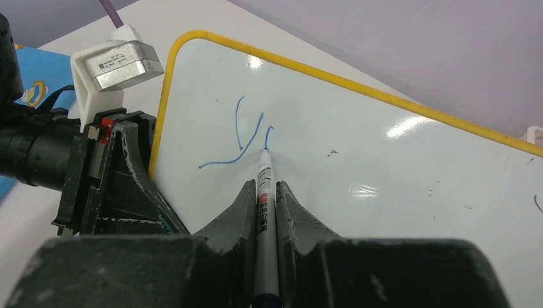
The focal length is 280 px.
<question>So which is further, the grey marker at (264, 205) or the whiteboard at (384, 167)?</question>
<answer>whiteboard</answer>
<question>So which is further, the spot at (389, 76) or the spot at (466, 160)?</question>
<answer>spot at (389, 76)</answer>
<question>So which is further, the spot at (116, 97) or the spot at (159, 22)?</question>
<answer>spot at (159, 22)</answer>
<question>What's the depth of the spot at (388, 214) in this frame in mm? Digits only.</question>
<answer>204</answer>
